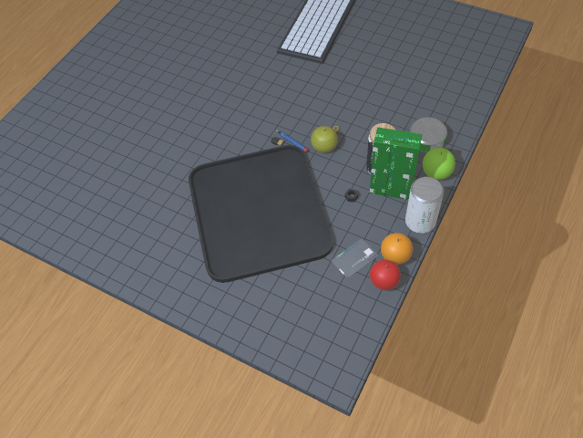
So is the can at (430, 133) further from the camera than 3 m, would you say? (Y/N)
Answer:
N
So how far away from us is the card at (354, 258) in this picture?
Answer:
It's roughly 1.31 m from the lens.
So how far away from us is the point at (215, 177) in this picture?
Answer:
Its depth is about 1.44 m.
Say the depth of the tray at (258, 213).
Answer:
About 1.38 m.
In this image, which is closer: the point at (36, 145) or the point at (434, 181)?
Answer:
That would be the point at (434, 181).
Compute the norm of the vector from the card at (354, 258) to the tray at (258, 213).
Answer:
It comes to 0.24 m.
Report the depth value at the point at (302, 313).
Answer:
Roughly 1.25 m.
